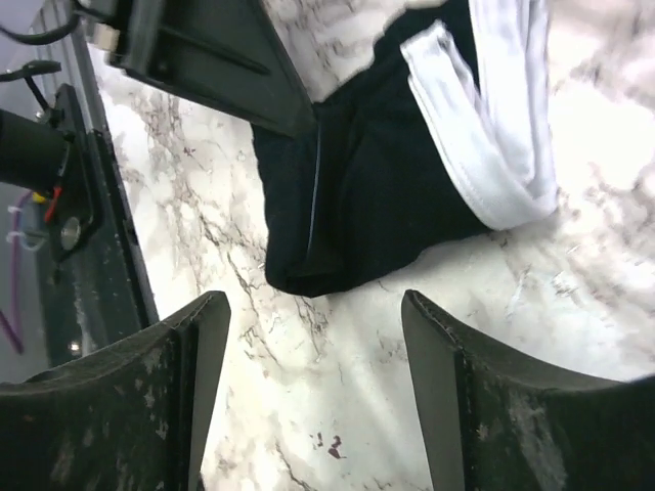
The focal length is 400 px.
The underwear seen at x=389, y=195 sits 5.9 cm from the gripper's fingertips.
